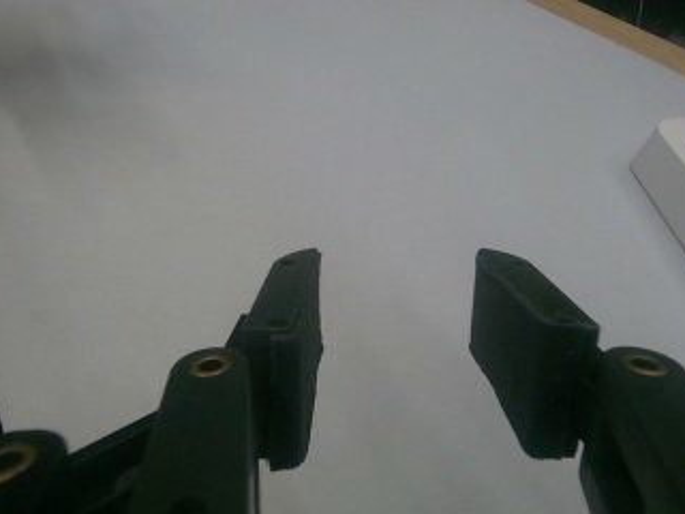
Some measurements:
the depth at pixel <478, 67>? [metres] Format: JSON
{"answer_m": 0.368}
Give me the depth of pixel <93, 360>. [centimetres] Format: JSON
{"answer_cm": 19.4}
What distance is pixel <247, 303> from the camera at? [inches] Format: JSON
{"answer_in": 8.6}
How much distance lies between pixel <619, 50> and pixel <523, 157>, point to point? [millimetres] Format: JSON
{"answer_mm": 195}
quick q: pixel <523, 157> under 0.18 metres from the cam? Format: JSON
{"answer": false}
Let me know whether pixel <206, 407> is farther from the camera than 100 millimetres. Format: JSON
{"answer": false}
